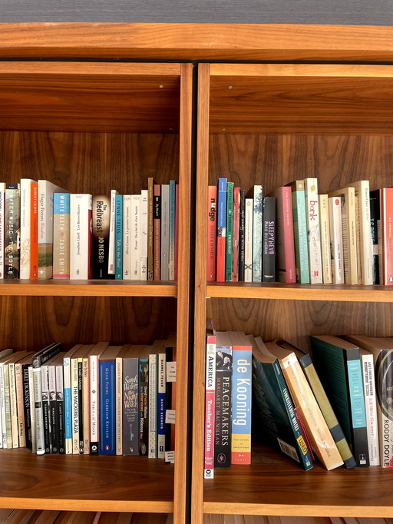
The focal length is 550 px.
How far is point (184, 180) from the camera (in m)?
0.93
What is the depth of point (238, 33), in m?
0.90
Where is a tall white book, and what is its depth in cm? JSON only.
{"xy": [313, 230], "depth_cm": 109.9}
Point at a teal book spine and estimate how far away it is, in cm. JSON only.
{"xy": [229, 233], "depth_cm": 108.6}
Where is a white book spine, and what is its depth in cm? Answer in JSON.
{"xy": [370, 406], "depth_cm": 106.7}
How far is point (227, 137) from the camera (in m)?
1.26
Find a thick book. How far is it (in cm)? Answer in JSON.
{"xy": [240, 397], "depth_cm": 104.9}
